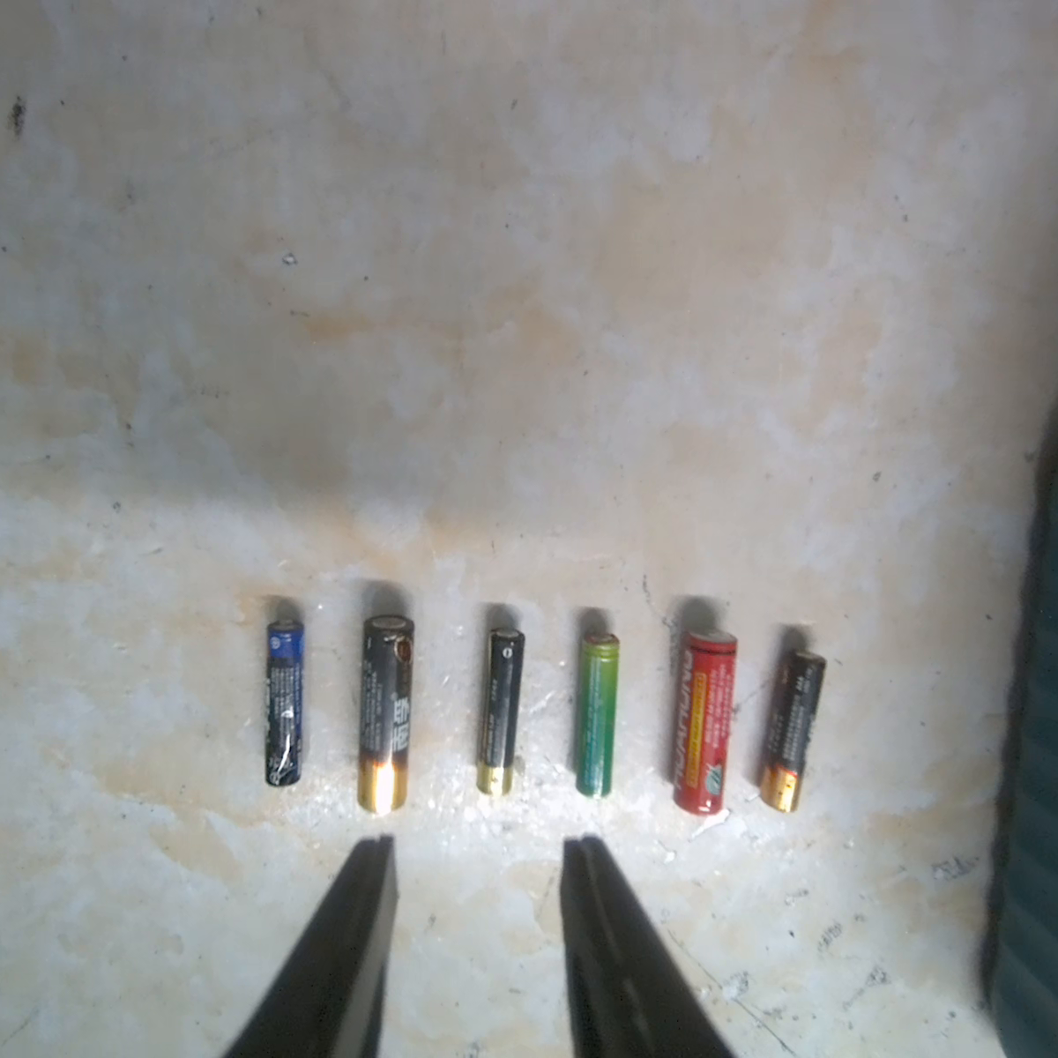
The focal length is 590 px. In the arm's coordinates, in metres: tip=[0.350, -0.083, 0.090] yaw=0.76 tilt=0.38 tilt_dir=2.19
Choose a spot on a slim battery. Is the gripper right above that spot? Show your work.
Slim battery: pixel (506, 641)
Spot straight below the gripper: (480, 699)
Gap right in the picture ≈ 0.006 m
Gap up in the picture ≈ 0.016 m
Picture right, in the arm's axes = (cos(yaw), sin(yaw)) = (cos(0.76), sin(0.76)) = (0.725, 0.689)
Picture up, in the arm's axes = (-sin(yaw), cos(yaw)) = (-0.689, 0.725)
Move = gap right × picture right + gap up × picture up = 0.006 × (0.725, 0.689) + 0.016 × (-0.689, 0.725) = (-0.007, 0.016) m
Target = tip + move = (0.350, -0.083) + (-0.007, 0.016) = (0.343, -0.067) m
Length of the move = √((-0.007)² + 0.016²) = 0.017 m
Lined up (within 0.02 m)? 0.017 < 0.02, so yes
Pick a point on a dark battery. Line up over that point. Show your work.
Dark battery: pixel (388, 633)
Spot straight below the gripper: (480, 699)
Gap right in the picture ≈ -0.025 m
Gap up in the picture ≈ 0.019 m
Picture right, in the arm's axes = (cos(yaw), sin(yaw)) = (cos(0.76), sin(0.76)) = (0.725, 0.689)
Picture up, in the arm's axes = (-sin(yaw), cos(yaw)) = (-0.689, 0.725)
Move = gap right × picture right + gap up × picture up = -0.025 × (0.725, 0.689) + 0.019 × (-0.689, 0.725) = (-0.031, -0.003) m
Target = tip + move = (0.350, -0.083) + (-0.031, -0.003) = (0.319, -0.086) m
Length of the move = √((-0.031)² + (-0.003)²) = 0.031 m
Lined up before the move (within 0.02 m)? 0.031 ≥ 0.02, so no
